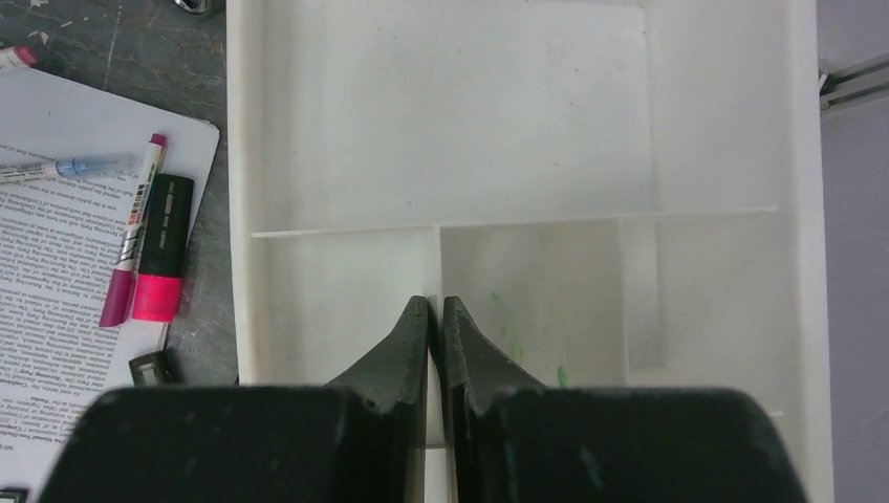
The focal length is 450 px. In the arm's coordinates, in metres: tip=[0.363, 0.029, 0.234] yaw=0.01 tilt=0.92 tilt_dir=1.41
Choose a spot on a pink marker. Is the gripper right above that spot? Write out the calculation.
Pink marker: pixel (115, 308)
Spot straight below the gripper: (421, 296)
Error right in the picture ≈ -0.187 m
Error up in the picture ≈ -0.019 m
Picture right, in the arm's axes = (cos(yaw), sin(yaw)) = (cos(0.01), sin(0.01)) = (1.000, 0.010)
Picture up, in the arm's axes = (-sin(yaw), cos(yaw)) = (-0.010, 1.000)
Move = error right × picture right + error up × picture up = -0.187 × (1.000, 0.010) + (-0.019) × (-0.010, 1.000) = (-0.187, -0.021) m
Target = tip + move = (0.363, 0.029) + (-0.187, -0.021) = (0.176, 0.008) m
Length of the move = √((-0.187)² + (-0.021)²) = 0.188 m
Lined up (within 0.02 m)? 0.188 ≥ 0.02, so no
